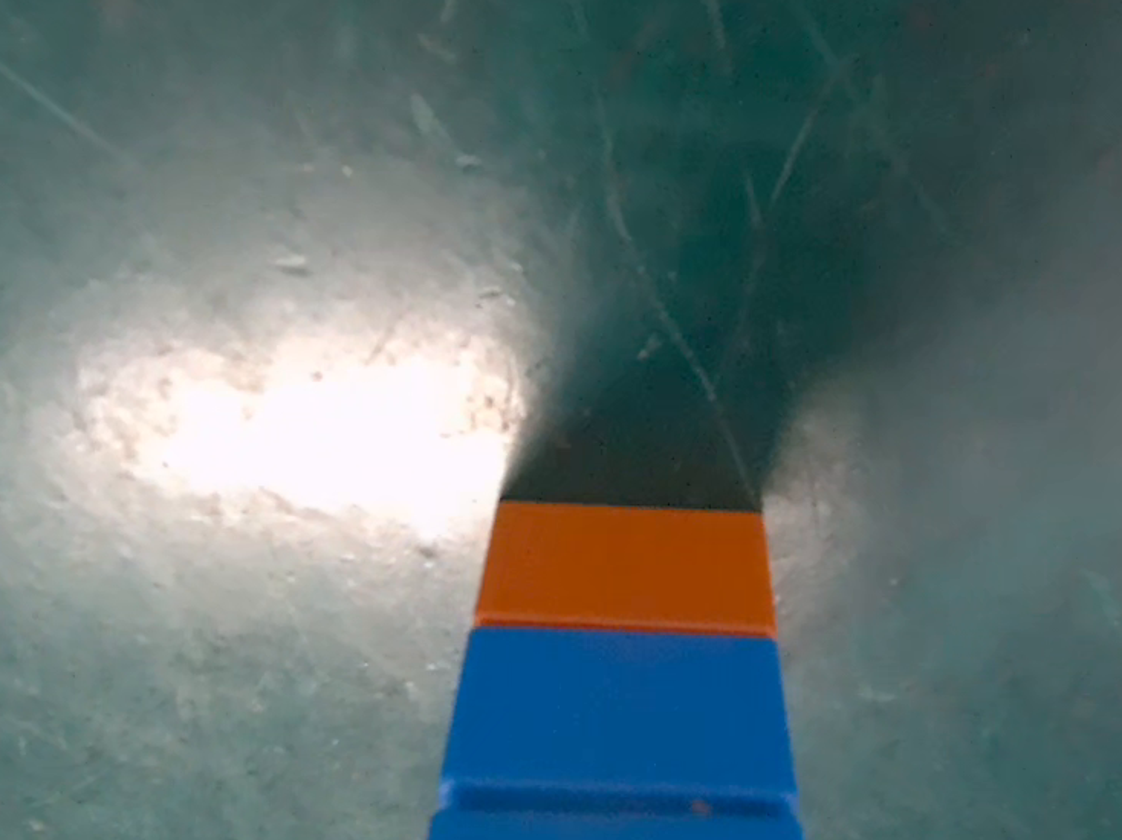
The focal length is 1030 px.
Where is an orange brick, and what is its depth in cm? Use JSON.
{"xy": [583, 564], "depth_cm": 11.3}
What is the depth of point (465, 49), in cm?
9.7
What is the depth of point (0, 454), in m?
0.124
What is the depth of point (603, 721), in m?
0.097
